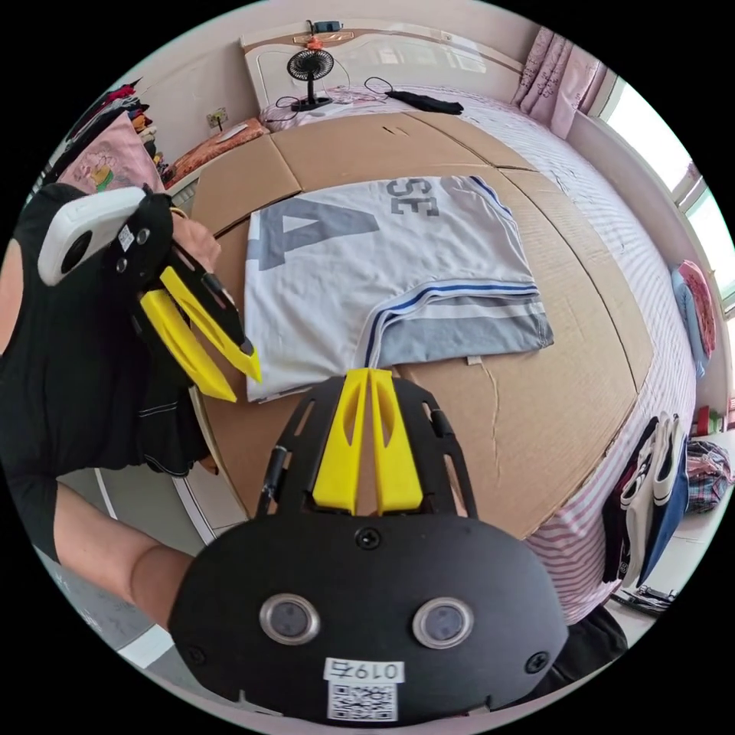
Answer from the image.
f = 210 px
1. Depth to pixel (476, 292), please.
roughly 12.6 in
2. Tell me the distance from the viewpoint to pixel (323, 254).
roughly 13.5 in
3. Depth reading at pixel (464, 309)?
roughly 12.5 in
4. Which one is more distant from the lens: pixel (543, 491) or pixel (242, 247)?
pixel (242, 247)
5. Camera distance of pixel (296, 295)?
roughly 13.0 in
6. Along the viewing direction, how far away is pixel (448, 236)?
roughly 13.4 in
